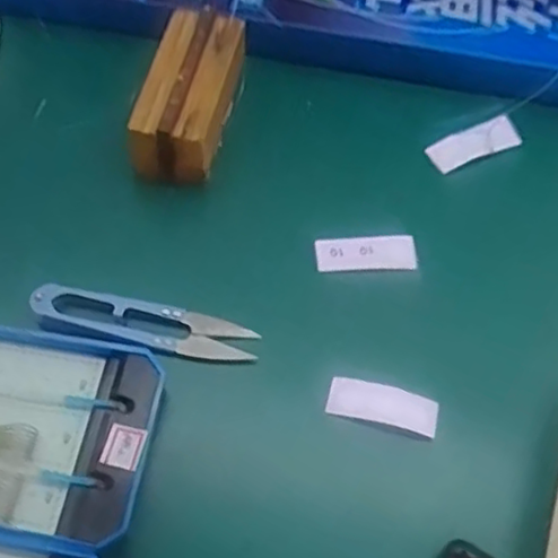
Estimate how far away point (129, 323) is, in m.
0.33
